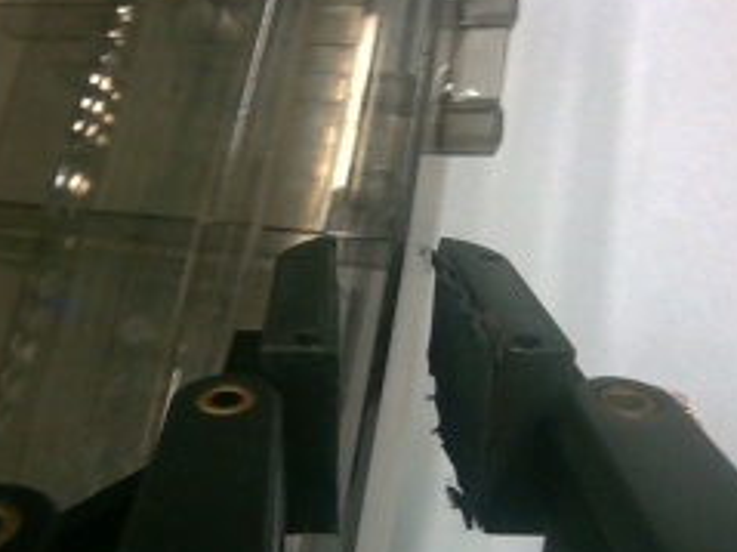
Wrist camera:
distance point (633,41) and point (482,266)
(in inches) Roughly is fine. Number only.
6
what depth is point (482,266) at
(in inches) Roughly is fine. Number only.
4
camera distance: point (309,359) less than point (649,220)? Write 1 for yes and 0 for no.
1
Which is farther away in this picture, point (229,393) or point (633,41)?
point (633,41)
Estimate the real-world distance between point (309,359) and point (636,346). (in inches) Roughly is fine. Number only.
5
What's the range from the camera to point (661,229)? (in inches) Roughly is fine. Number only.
8
